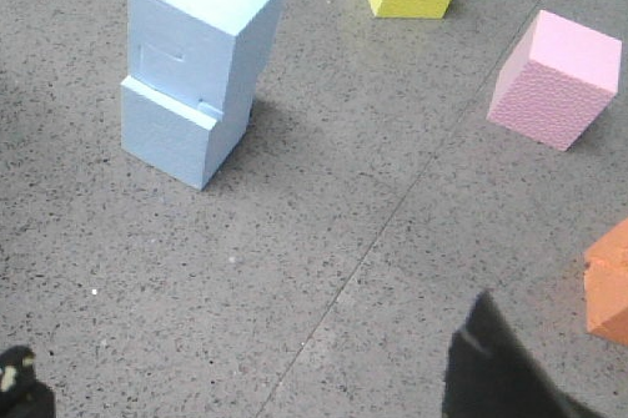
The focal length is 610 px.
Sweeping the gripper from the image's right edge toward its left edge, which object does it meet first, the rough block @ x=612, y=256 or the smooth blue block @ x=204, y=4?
The rough block
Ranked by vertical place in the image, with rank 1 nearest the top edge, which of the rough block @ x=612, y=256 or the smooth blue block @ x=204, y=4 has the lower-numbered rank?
The smooth blue block
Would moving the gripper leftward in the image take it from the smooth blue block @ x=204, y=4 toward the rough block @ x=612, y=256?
No
